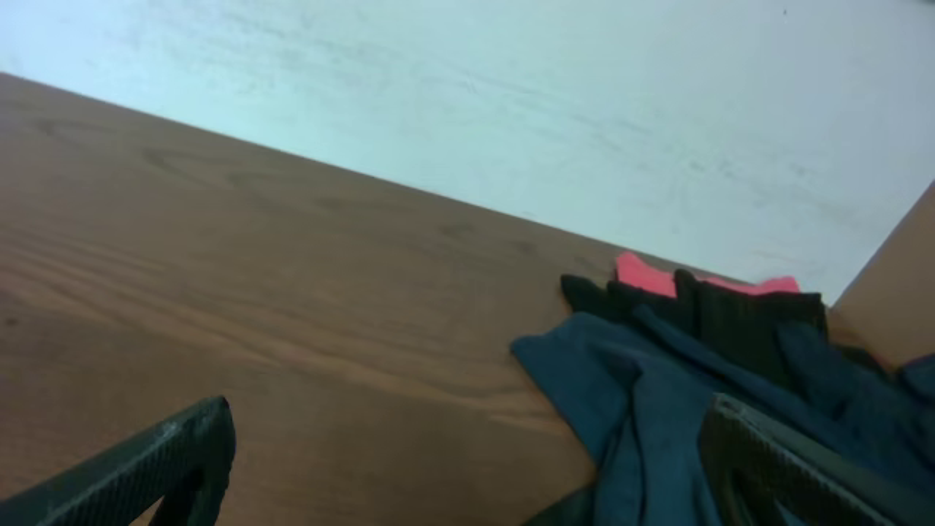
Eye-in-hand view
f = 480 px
- Figure out whether the navy cloth at (x=628, y=382) lies left or right of the hand.
- Going by the photo, right.
- What's the depth of the navy cloth at (x=628, y=382) in this frame?
- 342 mm, roughly.
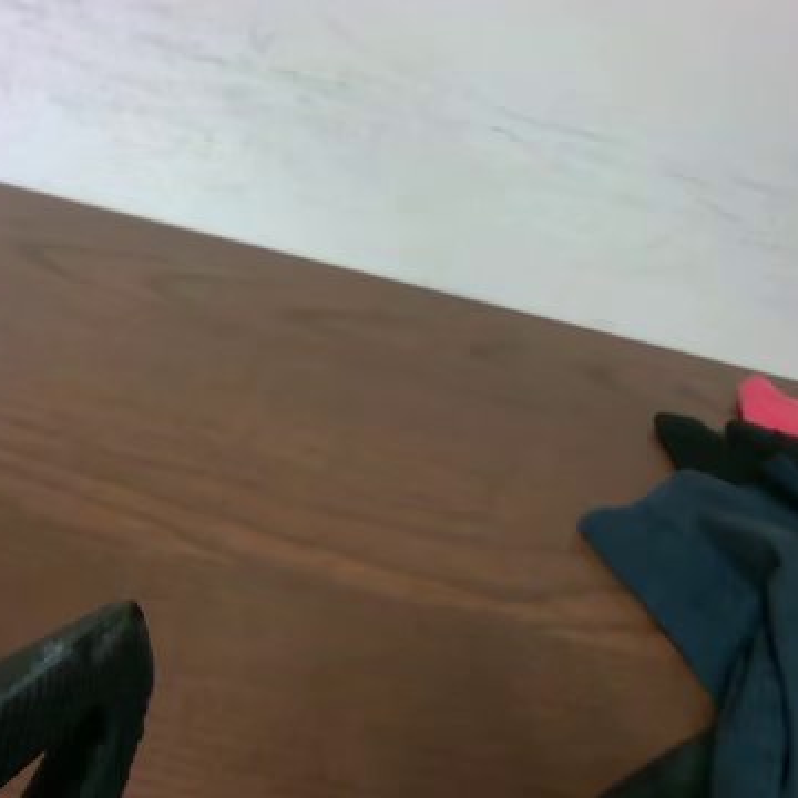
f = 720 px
- Figure out whether the navy garment at (x=759, y=568) lies left or right of the hand.
- Going by the photo, right.
- What's the depth of the navy garment at (x=759, y=568) in this frame?
- 343 mm, roughly.
